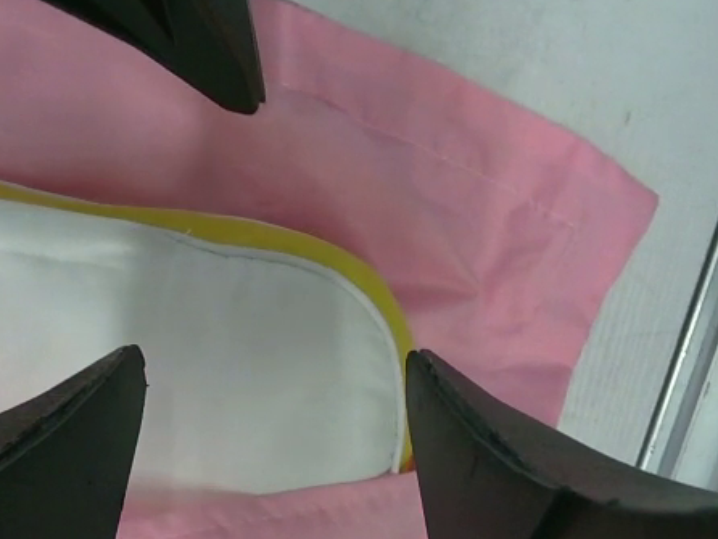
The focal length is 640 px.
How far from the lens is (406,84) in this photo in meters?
0.269

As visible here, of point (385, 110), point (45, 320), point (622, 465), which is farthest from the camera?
point (385, 110)

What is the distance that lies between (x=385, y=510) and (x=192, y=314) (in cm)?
9.4

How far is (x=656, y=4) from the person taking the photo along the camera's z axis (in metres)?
0.279

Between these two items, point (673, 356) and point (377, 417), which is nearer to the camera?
point (377, 417)

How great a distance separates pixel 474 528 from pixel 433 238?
0.650 ft

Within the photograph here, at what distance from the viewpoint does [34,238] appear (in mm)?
187

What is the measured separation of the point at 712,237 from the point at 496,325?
0.108 metres

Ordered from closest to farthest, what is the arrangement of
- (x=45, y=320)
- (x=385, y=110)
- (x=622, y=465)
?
(x=622, y=465)
(x=45, y=320)
(x=385, y=110)

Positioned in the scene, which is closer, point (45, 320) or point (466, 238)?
point (45, 320)

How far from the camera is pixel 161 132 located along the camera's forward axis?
25.2cm

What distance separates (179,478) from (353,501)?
58 millimetres

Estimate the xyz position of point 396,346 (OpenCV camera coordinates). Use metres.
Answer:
(0.012, 0.025, 0.206)

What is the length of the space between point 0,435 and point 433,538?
0.259 feet

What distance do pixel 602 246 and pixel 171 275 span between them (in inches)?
7.87

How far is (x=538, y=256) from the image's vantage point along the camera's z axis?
29.5 cm

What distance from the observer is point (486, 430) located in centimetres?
9.6

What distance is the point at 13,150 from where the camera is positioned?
0.243 metres

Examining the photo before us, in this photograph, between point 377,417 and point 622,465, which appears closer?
point 622,465

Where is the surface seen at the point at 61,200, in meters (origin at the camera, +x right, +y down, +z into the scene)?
(-0.092, -0.022, 0.190)

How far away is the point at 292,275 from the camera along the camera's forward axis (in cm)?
19.8

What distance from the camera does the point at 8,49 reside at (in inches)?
9.28

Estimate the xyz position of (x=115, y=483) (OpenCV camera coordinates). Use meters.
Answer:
(-0.048, 0.042, 0.120)
